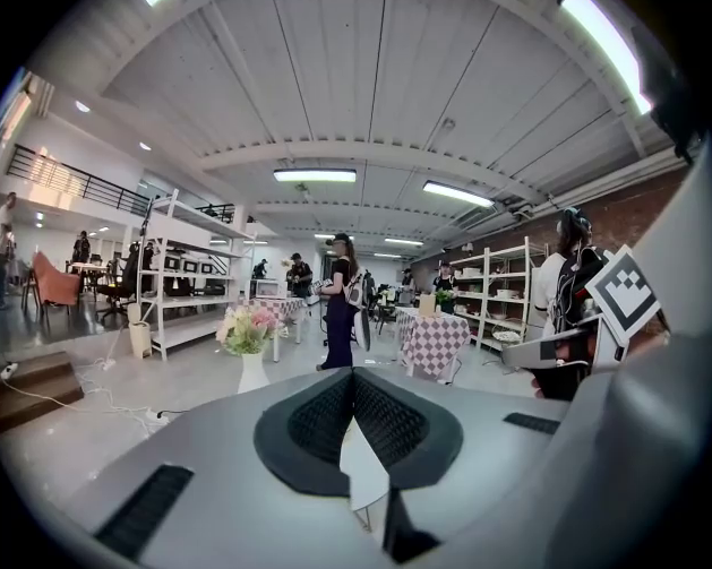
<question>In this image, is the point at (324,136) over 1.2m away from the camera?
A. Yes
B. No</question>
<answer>A.</answer>
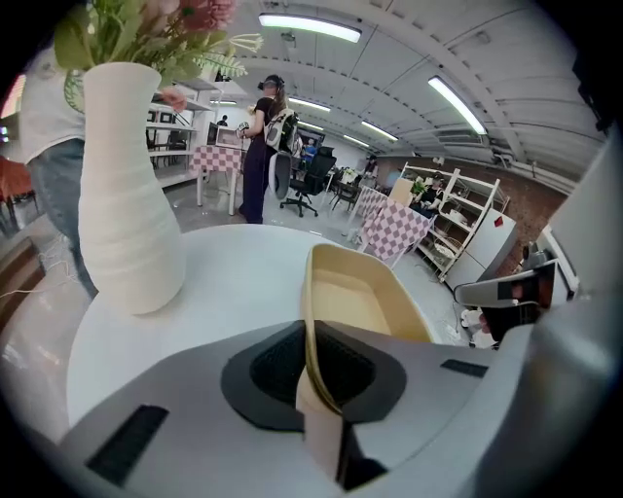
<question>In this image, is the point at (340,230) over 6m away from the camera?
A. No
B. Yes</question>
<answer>A.</answer>
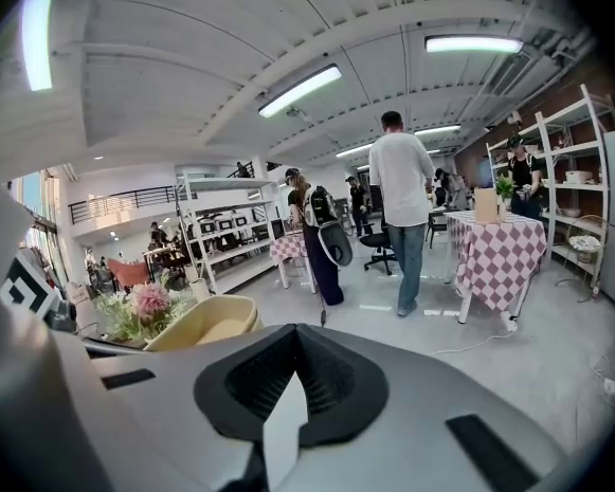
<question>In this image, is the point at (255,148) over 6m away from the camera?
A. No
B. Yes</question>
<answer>A.</answer>
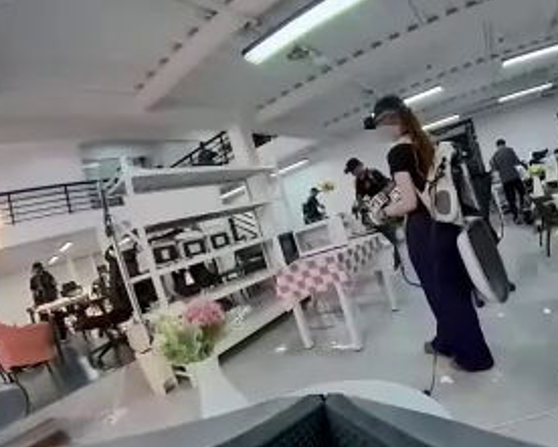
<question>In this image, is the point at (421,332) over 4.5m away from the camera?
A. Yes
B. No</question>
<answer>B.</answer>
